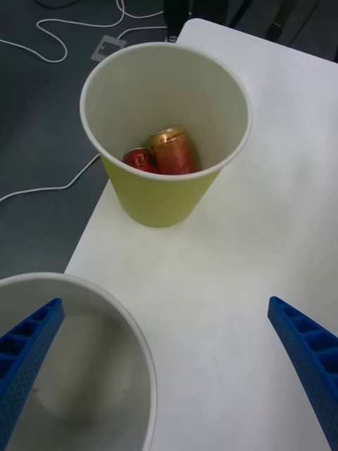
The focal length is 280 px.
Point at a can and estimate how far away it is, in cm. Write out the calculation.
Position in the image: (172, 151)
Edges: (155, 159), (191, 147)
Size in pixels = sqrt((191 - 155)^2 + (159 - 147)^2) = 38 px
Real size ≈ 6.6 cm
Distance from the camera = focal length * real size / size in pixels = 280 * 6.6 / 38 = 48.6 cm
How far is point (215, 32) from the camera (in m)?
0.737
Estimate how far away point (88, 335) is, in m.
0.429
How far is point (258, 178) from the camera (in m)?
0.583
